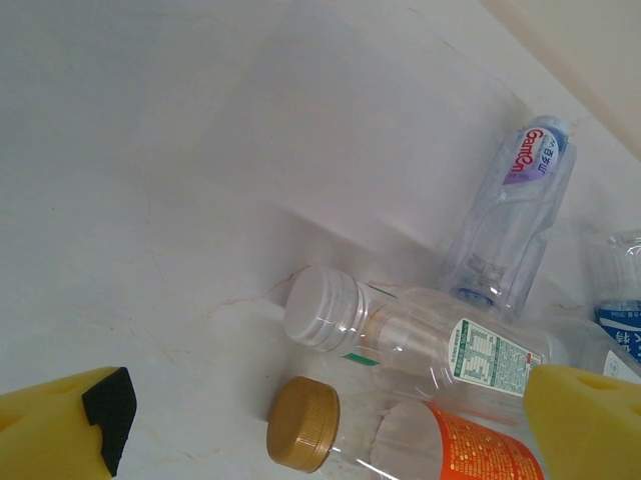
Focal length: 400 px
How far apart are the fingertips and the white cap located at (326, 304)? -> Approximately 0.085 meters
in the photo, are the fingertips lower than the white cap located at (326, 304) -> Yes
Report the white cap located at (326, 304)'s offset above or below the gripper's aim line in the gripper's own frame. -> 0.032 meters down
